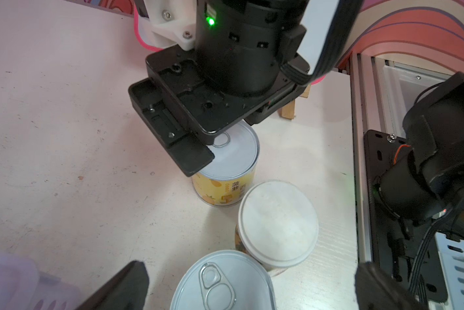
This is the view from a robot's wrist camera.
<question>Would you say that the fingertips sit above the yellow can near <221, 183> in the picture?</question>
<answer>No.</answer>
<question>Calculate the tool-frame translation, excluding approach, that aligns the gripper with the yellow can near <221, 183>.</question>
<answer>Left: 2.7 cm, down: 3.3 cm.</answer>
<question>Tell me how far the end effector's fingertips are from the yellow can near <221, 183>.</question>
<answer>About 11.8 cm.</answer>
